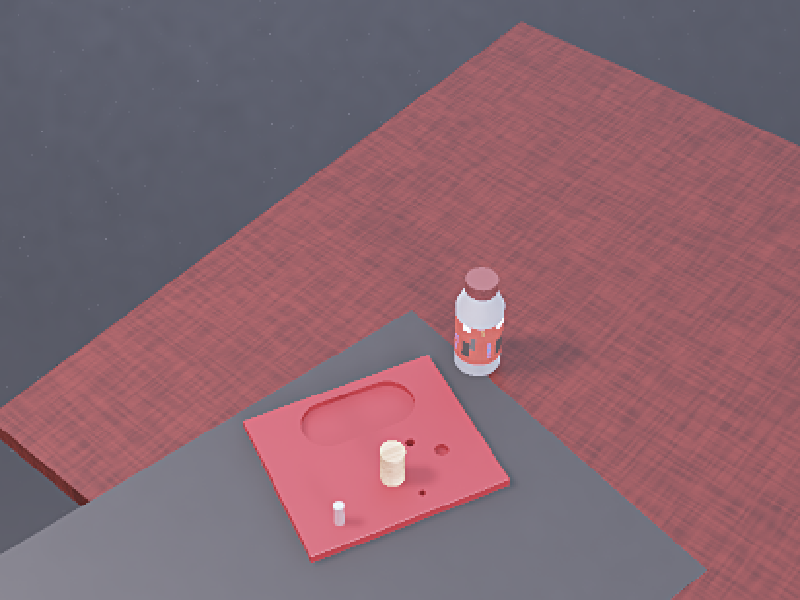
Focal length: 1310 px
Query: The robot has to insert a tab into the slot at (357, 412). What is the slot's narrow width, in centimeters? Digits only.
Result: 5.2
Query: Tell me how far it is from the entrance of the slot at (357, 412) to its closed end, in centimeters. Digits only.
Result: 0.6
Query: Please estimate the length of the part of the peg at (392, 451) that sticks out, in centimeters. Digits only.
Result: 3.6
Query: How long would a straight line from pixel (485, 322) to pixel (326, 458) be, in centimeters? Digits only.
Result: 18.9
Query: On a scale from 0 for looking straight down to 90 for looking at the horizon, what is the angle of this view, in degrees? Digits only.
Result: 44
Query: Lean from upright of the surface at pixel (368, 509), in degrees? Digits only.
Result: 90
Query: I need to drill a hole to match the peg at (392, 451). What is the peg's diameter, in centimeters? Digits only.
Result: 2.2
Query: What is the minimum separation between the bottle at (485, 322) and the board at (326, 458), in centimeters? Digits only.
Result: 2.2
